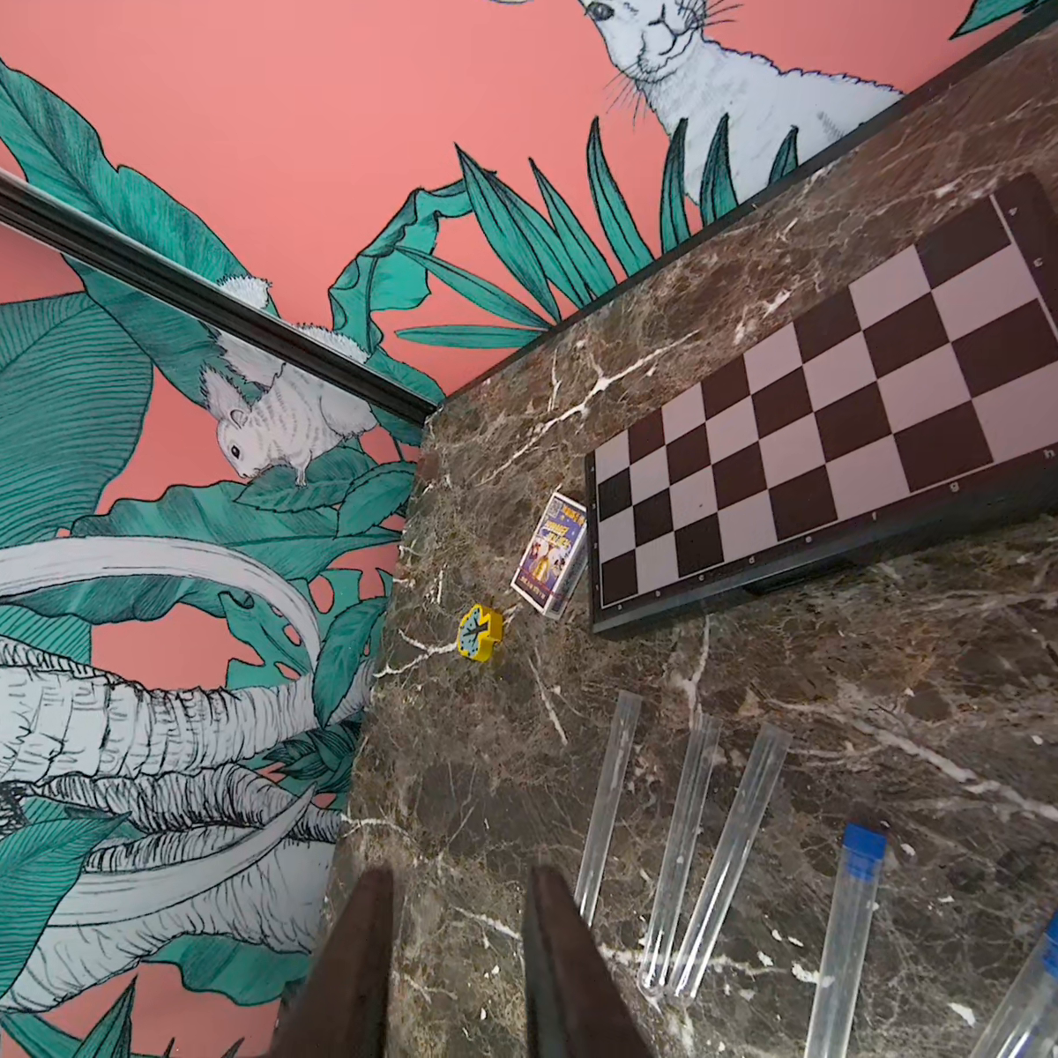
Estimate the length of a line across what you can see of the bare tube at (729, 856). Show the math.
True size ~ 15.0 cm
Edges: (677, 998), (777, 728)
Apparent size = sqrt((777 - 677)**2 + (998 - 728)**2) = 288 px
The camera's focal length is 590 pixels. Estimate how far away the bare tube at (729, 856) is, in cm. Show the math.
Depth = focal length * true size / apparent size = 590 * 15.0 / 288 = 30.7 cm
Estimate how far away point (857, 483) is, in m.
0.30
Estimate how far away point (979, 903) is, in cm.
24.0
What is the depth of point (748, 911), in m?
0.31
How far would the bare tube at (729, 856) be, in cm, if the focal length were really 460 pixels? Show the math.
Depth = focal length * true size / apparent size = 460 * 15.0 / 288 = 24.0 cm
